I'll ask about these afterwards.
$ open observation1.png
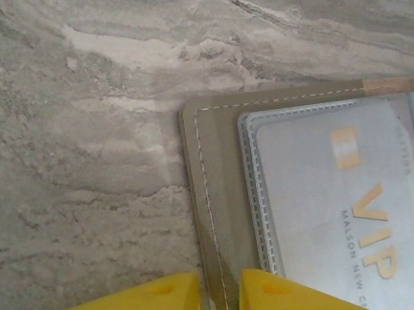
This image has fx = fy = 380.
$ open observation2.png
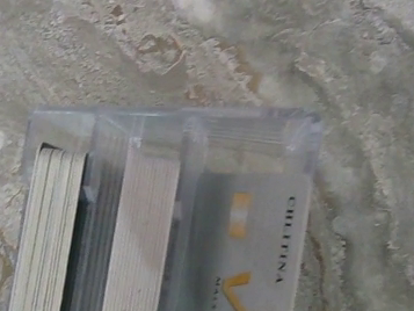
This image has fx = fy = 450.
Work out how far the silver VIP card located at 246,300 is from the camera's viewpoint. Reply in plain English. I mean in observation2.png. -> The photo places the silver VIP card located at 246,300 at a depth of 98 millimeters.
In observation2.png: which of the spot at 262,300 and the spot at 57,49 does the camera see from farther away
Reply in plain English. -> Out of the spot at 262,300 and the spot at 57,49, the one further from the camera is the spot at 57,49.
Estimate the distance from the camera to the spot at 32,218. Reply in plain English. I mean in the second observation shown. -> Measured from the camera, the spot at 32,218 is 129 millimeters away.
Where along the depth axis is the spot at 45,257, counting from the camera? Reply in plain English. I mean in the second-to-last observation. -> By my estimate, the spot at 45,257 is 82 millimeters from the camera.
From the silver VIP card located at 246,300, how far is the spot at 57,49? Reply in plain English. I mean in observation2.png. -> The distance of the silver VIP card located at 246,300 from the spot at 57,49 is about 160 millimeters.
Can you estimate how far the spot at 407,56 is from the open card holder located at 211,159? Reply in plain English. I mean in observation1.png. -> The direct distance between the open card holder located at 211,159 and the spot at 407,56 works out to 85 millimeters.
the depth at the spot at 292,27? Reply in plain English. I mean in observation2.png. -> The depth of the spot at 292,27 is 167 millimeters.
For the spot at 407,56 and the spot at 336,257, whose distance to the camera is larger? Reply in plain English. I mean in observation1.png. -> When the spot at 407,56 and the spot at 336,257 are compared by camera distance, the farther is the spot at 407,56.
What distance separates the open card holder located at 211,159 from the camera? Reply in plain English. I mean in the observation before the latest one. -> From the lens, the open card holder located at 211,159 is about 99 millimeters away.
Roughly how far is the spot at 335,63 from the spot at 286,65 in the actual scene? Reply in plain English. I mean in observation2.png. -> Measured in 3D, the distance from the spot at 335,63 to the spot at 286,65 is 17 millimeters.
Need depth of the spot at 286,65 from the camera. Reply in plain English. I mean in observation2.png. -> From the lens, the spot at 286,65 is about 166 millimeters away.
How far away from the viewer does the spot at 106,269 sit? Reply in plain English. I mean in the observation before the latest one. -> In camera coordinates, the spot at 106,269 has a depth of 86 millimeters.
